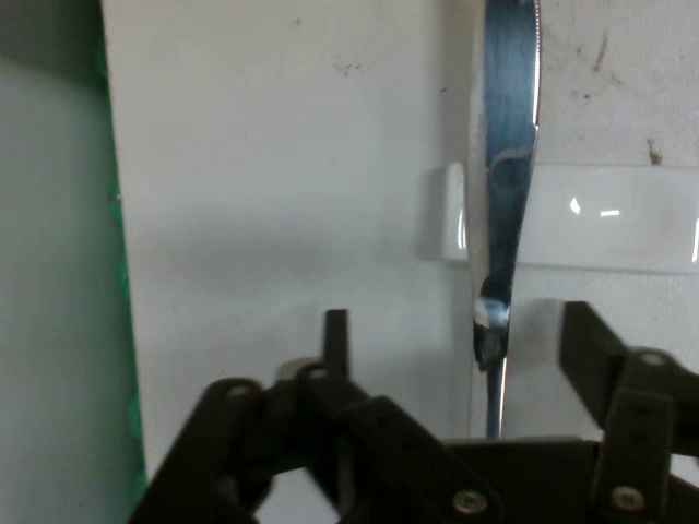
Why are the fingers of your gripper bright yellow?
They aren't yellow; my gripper's fingers are black.

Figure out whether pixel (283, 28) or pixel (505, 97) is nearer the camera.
pixel (505, 97)

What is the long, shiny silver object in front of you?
A metal knife

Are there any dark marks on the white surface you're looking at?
Yes, there are a few small dark marks on it.

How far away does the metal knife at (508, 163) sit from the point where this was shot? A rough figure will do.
roughly 197mm

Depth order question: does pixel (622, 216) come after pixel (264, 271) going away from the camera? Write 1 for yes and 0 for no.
0

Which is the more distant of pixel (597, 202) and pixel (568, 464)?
pixel (597, 202)

